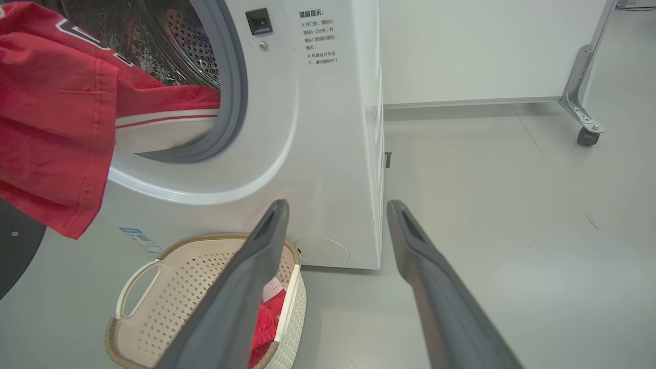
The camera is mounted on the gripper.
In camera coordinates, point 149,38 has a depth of 0.589 metres.
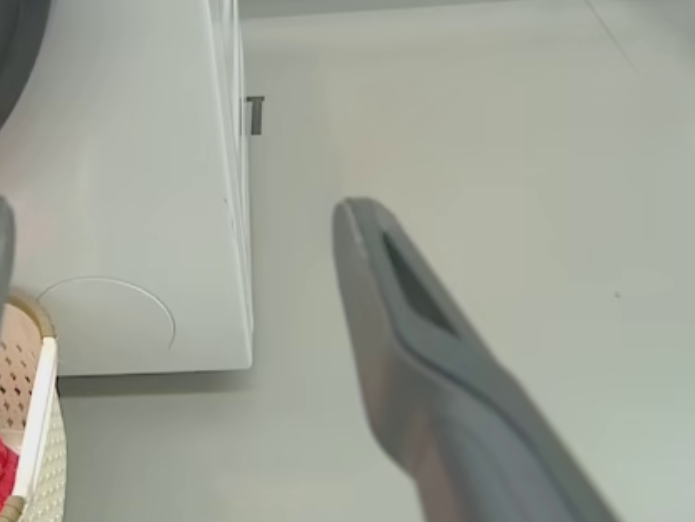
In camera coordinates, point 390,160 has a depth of 0.900 metres.
